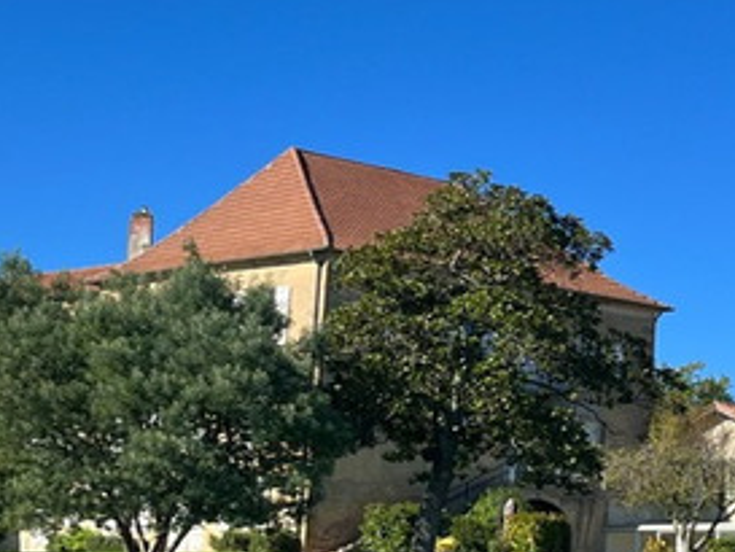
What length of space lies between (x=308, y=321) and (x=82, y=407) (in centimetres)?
1421

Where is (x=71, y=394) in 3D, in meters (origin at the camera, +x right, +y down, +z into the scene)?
(-5.28, 2.12, 30.72)

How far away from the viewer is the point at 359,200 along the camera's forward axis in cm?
4799

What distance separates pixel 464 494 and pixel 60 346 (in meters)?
15.6

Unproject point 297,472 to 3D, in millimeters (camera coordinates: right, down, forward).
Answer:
(-1284, 3617, 31481)

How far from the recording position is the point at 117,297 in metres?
33.3

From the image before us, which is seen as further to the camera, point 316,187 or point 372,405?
point 316,187

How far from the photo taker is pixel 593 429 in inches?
1888

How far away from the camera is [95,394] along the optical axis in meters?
30.6

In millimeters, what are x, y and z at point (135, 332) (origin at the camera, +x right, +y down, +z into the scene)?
(-4279, 1053, 31881)

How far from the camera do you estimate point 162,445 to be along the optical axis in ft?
97.1

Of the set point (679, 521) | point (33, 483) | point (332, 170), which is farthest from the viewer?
point (332, 170)

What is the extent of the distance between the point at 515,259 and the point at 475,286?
3.21 feet

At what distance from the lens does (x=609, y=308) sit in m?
48.9

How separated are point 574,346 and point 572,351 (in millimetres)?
612

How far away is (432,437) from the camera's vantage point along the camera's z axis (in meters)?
34.2

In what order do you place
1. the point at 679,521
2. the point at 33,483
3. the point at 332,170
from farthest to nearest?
1. the point at 332,170
2. the point at 679,521
3. the point at 33,483

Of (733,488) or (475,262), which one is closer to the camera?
(475,262)

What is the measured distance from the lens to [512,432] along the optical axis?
32.6m

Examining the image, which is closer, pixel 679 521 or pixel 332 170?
pixel 679 521

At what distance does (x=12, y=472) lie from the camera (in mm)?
31596

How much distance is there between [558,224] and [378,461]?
11516 mm

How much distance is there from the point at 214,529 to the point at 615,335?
1313cm
